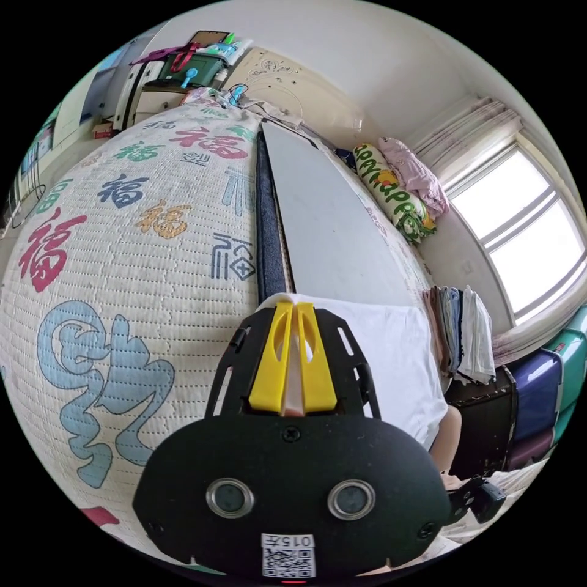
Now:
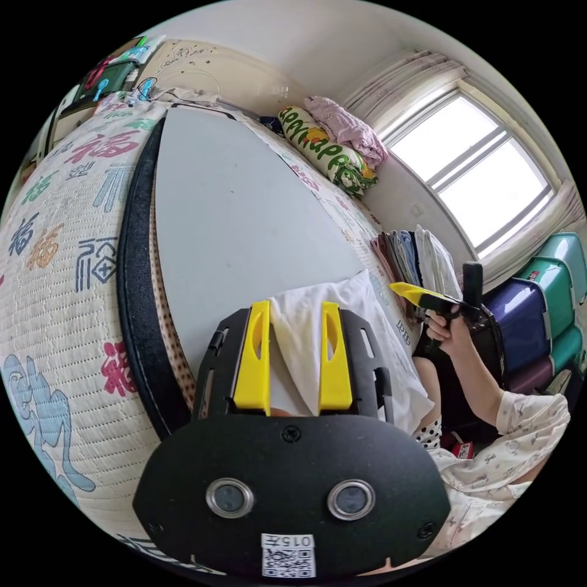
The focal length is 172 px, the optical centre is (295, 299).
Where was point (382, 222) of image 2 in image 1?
[433, 273]
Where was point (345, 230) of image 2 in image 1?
[405, 279]
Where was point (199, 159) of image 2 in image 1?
[305, 190]
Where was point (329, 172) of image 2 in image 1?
[394, 217]
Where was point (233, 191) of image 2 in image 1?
[334, 230]
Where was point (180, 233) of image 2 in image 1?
[305, 259]
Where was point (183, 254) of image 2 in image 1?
[308, 278]
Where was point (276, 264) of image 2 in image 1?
[364, 302]
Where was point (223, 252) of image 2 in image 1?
[333, 285]
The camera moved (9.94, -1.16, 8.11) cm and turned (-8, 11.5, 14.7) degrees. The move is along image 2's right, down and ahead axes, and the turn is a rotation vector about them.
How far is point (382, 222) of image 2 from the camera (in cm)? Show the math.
Match in image 1: (433, 273)
Lens distortion: too large to triangulate
Depth by eye ≈ 157.2 cm
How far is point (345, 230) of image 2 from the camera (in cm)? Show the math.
Match in image 1: (405, 279)
Lens distortion: too large to triangulate
Depth by eye ≈ 66.5 cm
